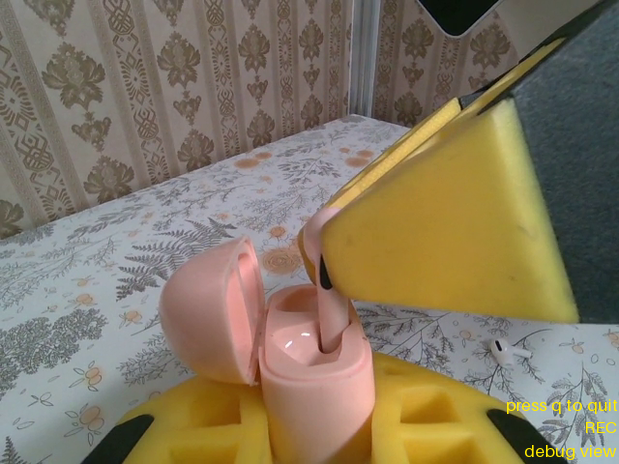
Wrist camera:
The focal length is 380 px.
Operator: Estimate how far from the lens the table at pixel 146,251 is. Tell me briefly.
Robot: Close to 42.1cm.
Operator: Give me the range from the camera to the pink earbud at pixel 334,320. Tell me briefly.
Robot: Roughly 7.3cm from the viewpoint.
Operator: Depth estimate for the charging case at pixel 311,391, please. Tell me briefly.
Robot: I'd estimate 5.8cm.
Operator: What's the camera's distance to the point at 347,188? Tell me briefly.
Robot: Close to 11.0cm.
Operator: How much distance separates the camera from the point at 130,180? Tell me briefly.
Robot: 54.2cm.
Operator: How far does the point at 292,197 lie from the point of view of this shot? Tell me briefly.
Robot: It's roughly 52.5cm from the lens.
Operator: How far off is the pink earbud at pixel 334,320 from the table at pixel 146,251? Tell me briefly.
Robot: I'd say 39.7cm.
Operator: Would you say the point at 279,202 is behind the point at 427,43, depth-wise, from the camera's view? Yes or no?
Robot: No
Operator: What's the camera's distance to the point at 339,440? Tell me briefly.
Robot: I'd estimate 6.0cm.
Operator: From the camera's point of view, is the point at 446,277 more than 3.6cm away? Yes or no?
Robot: Yes
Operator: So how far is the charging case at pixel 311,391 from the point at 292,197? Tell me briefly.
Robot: Best guess: 47.3cm.
